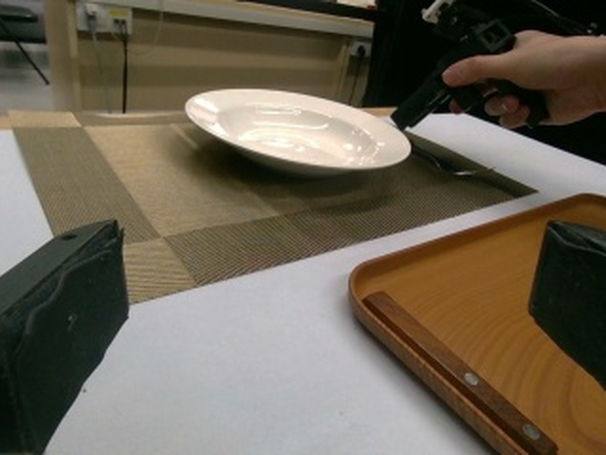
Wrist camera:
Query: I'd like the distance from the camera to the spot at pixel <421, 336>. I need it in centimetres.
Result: 19.8 centimetres.
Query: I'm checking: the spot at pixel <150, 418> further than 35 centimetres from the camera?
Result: Nope.
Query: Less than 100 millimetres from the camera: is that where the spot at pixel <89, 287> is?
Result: Yep.
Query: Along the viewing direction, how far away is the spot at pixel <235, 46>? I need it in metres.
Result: 1.638 metres.
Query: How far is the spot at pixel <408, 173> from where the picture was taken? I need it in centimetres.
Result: 43.1 centimetres.
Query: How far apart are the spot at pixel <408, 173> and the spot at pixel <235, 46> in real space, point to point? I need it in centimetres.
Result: 143.2 centimetres.
